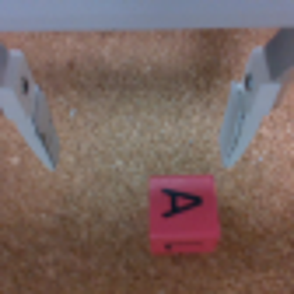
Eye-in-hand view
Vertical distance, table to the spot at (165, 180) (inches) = 1.4
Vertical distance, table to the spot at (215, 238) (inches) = 1.2
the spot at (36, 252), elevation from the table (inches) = 0.0
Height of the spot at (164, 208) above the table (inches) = 1.4
